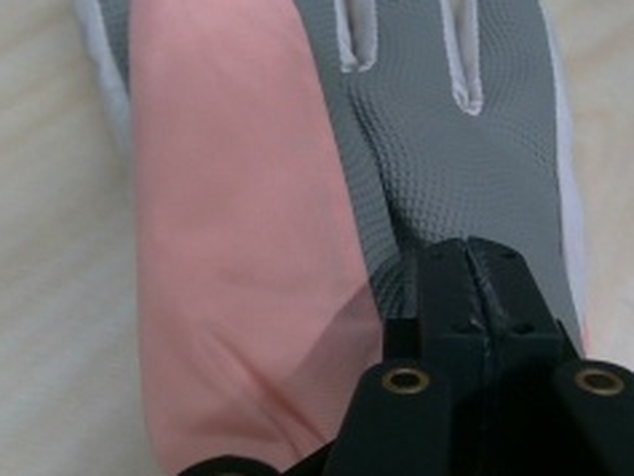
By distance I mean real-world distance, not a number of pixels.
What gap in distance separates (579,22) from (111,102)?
14.4 centimetres

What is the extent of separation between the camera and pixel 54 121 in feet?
0.52

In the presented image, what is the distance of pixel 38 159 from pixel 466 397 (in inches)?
4.91

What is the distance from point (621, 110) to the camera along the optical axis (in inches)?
6.63

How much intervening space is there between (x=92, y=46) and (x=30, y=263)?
0.05 metres

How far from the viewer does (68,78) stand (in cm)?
16.5

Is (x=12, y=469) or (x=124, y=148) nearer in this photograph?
(x=12, y=469)

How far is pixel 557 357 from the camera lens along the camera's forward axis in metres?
0.07

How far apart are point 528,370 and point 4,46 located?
15.8 centimetres

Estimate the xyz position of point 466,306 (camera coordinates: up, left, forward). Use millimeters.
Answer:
(-10, -22, 83)

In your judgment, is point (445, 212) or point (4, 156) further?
point (4, 156)

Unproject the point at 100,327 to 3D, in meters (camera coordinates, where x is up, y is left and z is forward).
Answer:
(-0.020, 0.048, 0.139)

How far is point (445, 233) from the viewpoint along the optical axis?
4.70 inches

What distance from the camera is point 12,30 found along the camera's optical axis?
170mm

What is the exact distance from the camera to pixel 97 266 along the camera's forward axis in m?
0.14

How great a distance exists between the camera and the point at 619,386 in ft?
0.21

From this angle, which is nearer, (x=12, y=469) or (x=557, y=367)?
(x=557, y=367)

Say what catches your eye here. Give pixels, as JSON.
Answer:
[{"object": "pink-and-grey glove", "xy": [290, 172]}]
